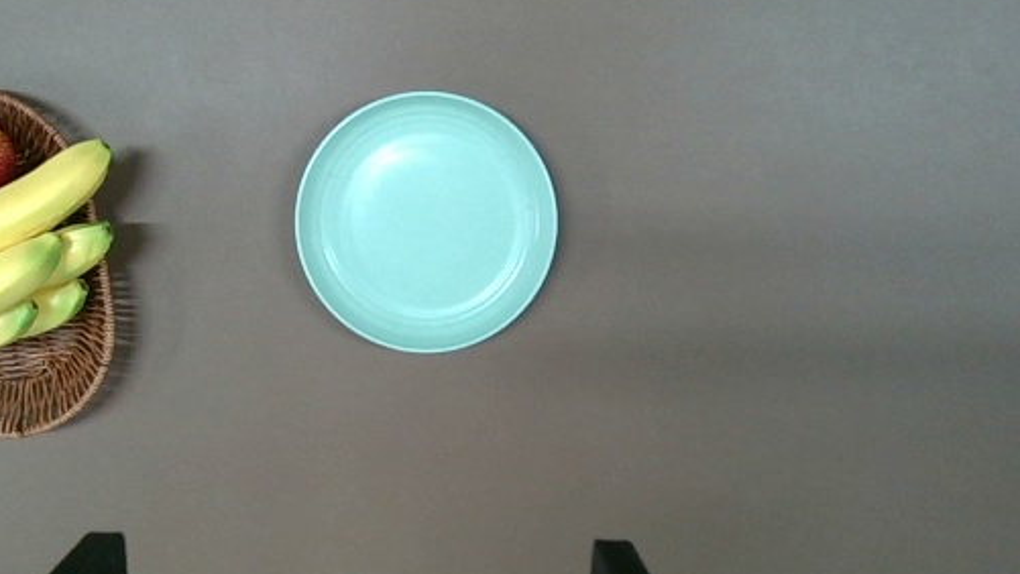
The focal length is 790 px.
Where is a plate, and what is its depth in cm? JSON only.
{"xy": [426, 222], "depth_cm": 61.3}
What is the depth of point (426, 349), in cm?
61.6
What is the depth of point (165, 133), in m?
0.61
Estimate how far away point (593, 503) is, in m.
0.66
